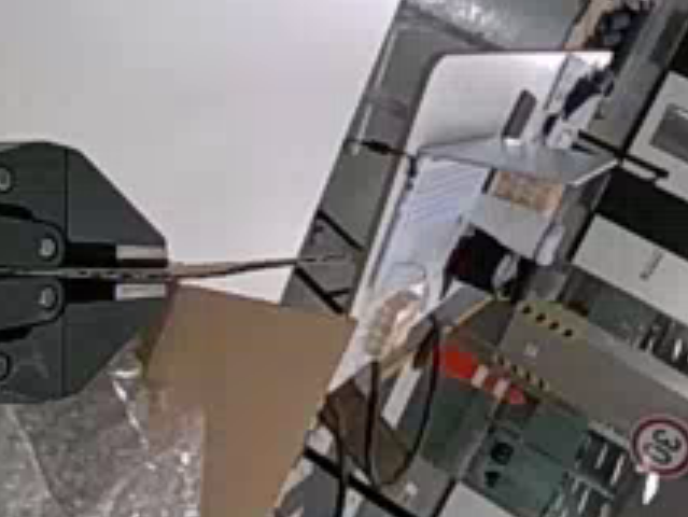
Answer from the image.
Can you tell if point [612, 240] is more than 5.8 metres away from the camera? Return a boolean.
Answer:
true
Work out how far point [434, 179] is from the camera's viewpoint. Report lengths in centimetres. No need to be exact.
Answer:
around 112 centimetres
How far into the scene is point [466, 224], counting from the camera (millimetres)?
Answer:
around 1433 millimetres
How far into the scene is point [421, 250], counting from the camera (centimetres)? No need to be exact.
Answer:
around 123 centimetres
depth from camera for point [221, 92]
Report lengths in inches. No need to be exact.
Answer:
around 17 inches
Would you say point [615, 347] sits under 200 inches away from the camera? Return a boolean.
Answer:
false
